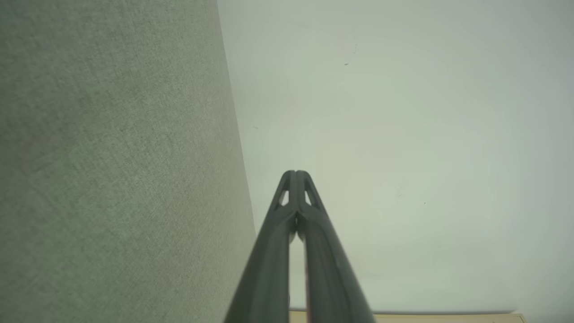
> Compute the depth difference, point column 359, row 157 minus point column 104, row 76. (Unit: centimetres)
About 49.7cm.
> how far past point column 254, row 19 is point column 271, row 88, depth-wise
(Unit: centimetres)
About 8.3cm.
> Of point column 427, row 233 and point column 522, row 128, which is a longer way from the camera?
Point column 427, row 233.
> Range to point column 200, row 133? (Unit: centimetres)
About 27.3cm.
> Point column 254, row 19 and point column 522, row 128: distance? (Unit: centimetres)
About 71.1cm.
